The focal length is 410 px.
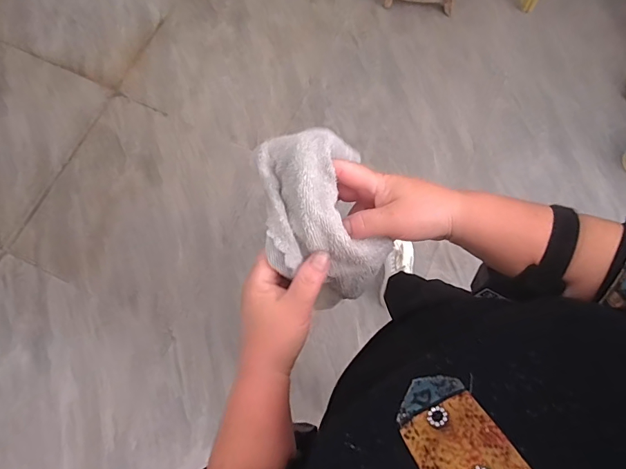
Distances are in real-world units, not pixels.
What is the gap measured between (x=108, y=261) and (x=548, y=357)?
126.9 cm

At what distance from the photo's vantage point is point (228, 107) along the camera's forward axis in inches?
52.29

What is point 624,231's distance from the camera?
0.303 m

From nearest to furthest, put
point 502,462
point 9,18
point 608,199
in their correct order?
point 502,462, point 608,199, point 9,18

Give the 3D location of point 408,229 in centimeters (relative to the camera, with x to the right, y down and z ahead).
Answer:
(8.0, -0.5, 32.8)

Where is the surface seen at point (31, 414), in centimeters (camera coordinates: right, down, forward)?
(-70.3, 44.8, 119.6)

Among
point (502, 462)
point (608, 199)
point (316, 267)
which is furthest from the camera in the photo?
point (608, 199)

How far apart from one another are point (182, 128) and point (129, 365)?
0.700 metres

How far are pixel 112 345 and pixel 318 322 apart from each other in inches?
21.89

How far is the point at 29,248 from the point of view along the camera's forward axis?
1.310 meters

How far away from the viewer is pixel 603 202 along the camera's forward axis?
1103mm

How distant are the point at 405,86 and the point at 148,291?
38.80 inches

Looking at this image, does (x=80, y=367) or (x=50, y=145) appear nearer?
(x=80, y=367)

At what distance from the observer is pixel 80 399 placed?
1197 millimetres

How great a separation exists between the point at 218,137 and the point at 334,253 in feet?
3.537

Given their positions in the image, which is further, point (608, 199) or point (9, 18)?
point (9, 18)

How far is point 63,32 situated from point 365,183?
1542 mm

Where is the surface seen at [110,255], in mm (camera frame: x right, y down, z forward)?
(-568, 53, 1274)

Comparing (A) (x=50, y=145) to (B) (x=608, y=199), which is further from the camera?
(A) (x=50, y=145)

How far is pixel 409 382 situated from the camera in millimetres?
246

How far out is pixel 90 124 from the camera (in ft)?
4.447

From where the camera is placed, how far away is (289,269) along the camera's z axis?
340mm

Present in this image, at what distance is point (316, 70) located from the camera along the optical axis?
131.6cm
